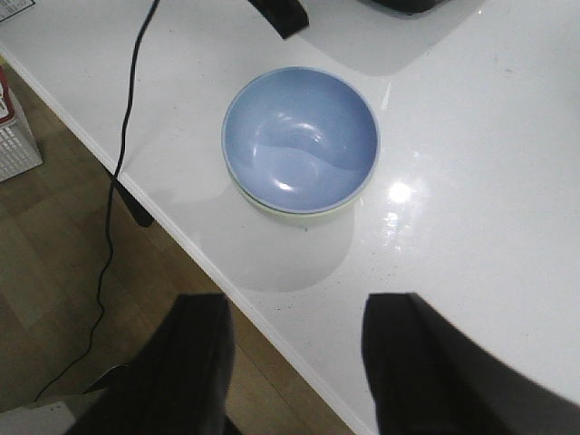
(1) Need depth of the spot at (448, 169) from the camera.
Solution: 45 centimetres
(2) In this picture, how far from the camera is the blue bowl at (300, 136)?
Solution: 44 centimetres
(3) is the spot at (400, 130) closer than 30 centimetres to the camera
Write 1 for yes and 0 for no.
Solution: 0
